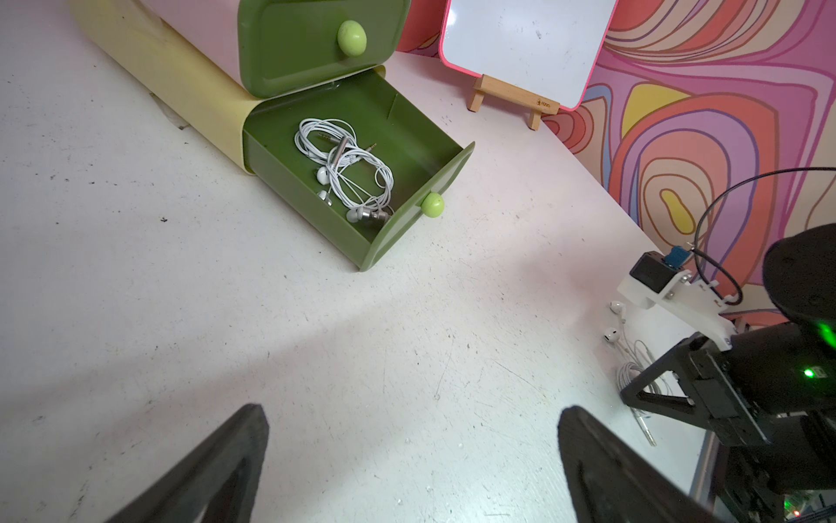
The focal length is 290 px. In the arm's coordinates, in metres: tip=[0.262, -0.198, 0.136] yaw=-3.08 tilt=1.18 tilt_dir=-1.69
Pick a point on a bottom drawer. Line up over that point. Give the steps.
Bottom drawer: at (307, 206)
Going straight down, the gripper lands at: (343, 463)
Gap right in the picture ~ -0.062 m
Gap up in the picture ~ 0.159 m
Picture right, in the arm's axes = (cos(yaw), sin(yaw)) = (cos(-3.08), sin(-3.08)) = (-0.998, -0.062)
Picture up, in the arm's axes = (-sin(yaw), cos(yaw)) = (0.062, -0.998)
Move = gap right * picture right + gap up * picture up = -0.062 * (-0.998, -0.062) + 0.159 * (0.062, -0.998) = (0.072, -0.155) m
New position = tip + move = (0.262, -0.198) + (0.072, -0.155) = (0.334, -0.353) m
Distance to move = sqrt(0.072**2 + (-0.155)**2) = 0.171 m
Lined up before the move (within 0.02 m)? 0.171 >= 0.02, so no
